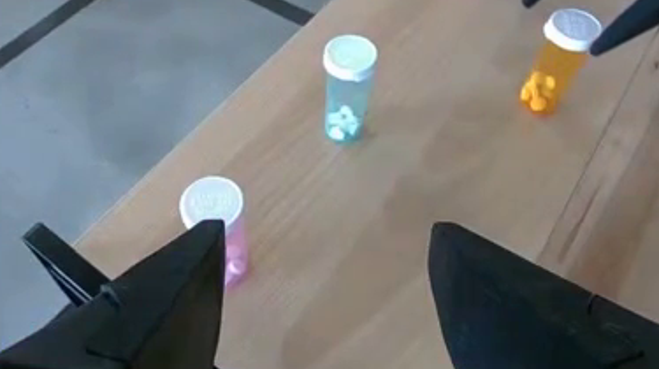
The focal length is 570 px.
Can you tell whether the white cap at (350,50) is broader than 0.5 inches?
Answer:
yes
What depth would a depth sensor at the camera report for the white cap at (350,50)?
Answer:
~11.4 inches
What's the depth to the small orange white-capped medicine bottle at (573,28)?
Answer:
~10.8 inches
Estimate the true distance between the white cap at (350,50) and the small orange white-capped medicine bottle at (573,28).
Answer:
~4.3 inches
